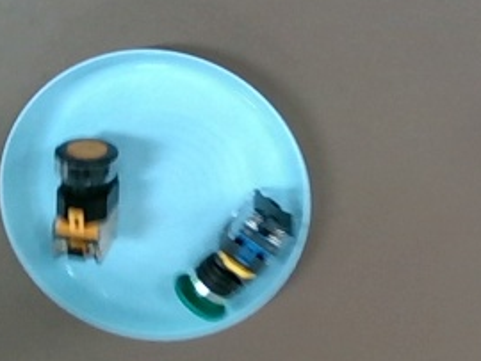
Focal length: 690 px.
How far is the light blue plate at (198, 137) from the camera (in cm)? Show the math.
Actual size ~ 18.5 cm
Edges: (45, 86), (263, 303)
Apparent size = sqrt((263 - 45)**2 + (303 - 86)**2) = 308 px
Depth = focal length * actual size / apparent size = 690 * 18.5 / 308 = 41.4 cm
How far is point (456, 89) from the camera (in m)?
0.425
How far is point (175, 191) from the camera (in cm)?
43.4
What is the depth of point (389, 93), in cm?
42.4
